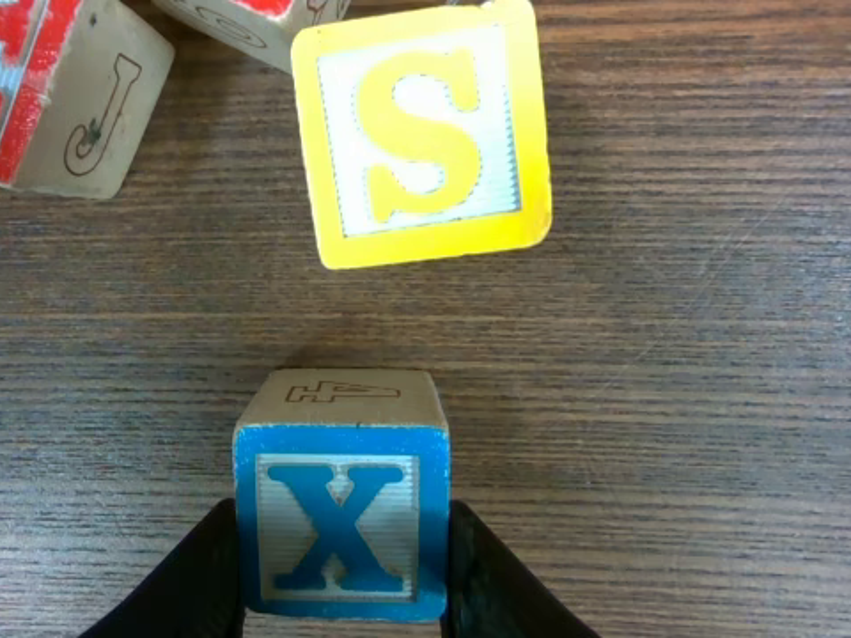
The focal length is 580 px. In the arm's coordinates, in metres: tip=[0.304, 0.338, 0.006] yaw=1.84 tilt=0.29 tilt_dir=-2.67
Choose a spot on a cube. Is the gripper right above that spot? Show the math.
Cube: at (343, 458)
Spot straight below the gripper: (342, 528)
Offset right in the image: about 0.001 m
Offset up in the image: about 0.017 m
Image right, in the arm's axes = (cos(yaw), sin(yaw)) = (cos(1.84), sin(1.84)) = (-0.266, 0.964)
Image up, in the arm's axes = (-sin(yaw), cos(yaw)) = (-0.964, -0.266)
Move = offset right * image right + offset up * image up = 0.001 * (-0.266, 0.964) + 0.017 * (-0.964, -0.266) = (-0.017, -0.004) m
Target = tip + move = (0.304, 0.338) + (-0.017, -0.004) = (0.287, 0.334) m
Length of the move = sqrt((-0.017)^2 + (-0.004)^2) = 0.017 m
Lined up (within 0.02 m)? 0.017 < 0.02, so yes
